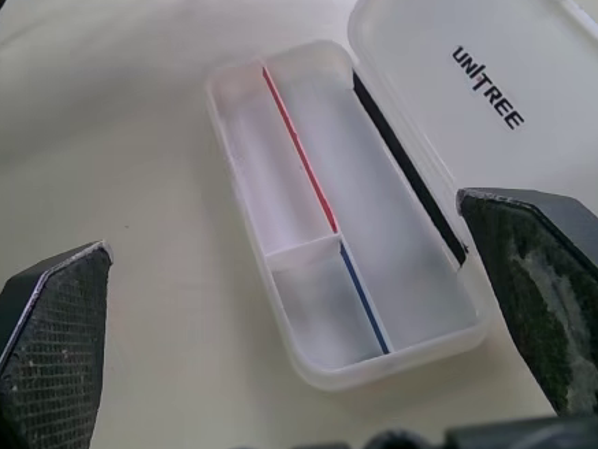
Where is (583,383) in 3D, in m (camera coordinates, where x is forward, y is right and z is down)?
(0.074, 0.036, 0.021)

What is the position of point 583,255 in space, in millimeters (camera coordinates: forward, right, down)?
(72, 36, 4)

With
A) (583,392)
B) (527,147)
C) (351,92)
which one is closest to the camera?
(583,392)

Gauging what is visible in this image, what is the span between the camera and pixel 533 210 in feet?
0.273

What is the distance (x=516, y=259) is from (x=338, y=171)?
202 mm

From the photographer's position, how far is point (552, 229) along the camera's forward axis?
0.079 metres

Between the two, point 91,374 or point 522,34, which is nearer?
point 91,374

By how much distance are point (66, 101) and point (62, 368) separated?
291 mm

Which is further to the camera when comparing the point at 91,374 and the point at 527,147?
the point at 527,147

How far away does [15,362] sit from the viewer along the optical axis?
0.203 feet

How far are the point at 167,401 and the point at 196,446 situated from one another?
0.022 metres

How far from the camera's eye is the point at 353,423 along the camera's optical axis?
21.6cm

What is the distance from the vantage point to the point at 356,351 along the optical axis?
0.232 meters

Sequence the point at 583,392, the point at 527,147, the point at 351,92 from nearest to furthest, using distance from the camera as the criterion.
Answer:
the point at 583,392 → the point at 527,147 → the point at 351,92

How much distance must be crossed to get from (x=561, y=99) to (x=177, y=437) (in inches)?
8.00

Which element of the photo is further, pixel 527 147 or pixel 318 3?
pixel 318 3

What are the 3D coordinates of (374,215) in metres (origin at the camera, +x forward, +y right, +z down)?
(0.272, 0.036, -0.004)

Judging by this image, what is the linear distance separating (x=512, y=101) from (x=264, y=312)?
14.0 centimetres

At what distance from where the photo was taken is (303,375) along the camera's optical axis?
0.226 metres

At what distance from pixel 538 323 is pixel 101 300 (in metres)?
0.073

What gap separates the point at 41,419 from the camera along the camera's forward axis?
6.6 cm

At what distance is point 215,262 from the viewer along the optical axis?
25.7 centimetres

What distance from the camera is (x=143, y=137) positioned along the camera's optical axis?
30.4 centimetres
